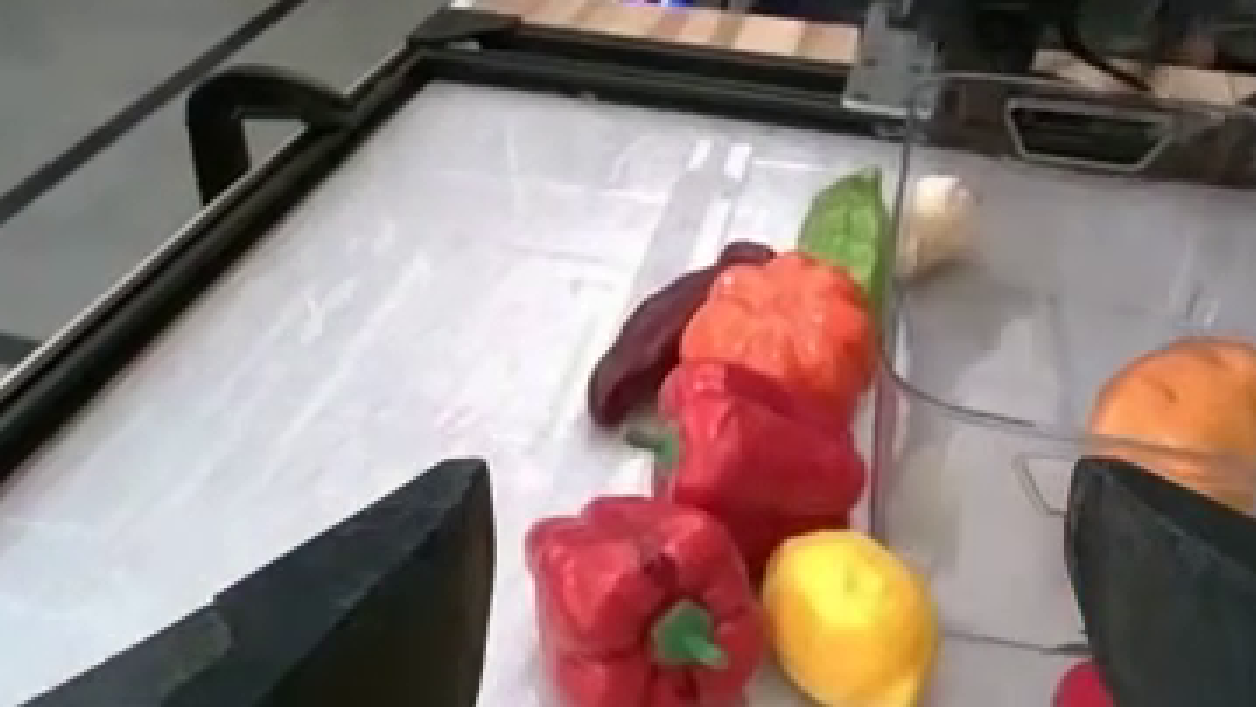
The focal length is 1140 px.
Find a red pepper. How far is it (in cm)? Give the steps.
Position in the image: (652, 624)
Endpoints: (545, 651), (746, 579)
Apparent size = sqrt((746 - 545)^2 + (651 - 579)^2) = 214 px
Real size: about 6.5 cm
Distance from the camera = focal length * real size / apparent size = 1140 * 6.5 / 214 = 34.6 cm
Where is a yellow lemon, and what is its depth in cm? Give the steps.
Position in the image: (848, 600)
Endpoints: (771, 621), (932, 621)
Apparent size = 932 - 771 = 161 px
Real size: about 5.1 cm
Distance from the camera = focal length * real size / apparent size = 1140 * 5.1 / 161 = 36.1 cm
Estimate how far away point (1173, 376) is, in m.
0.421
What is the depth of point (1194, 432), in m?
0.400
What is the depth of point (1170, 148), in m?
0.667
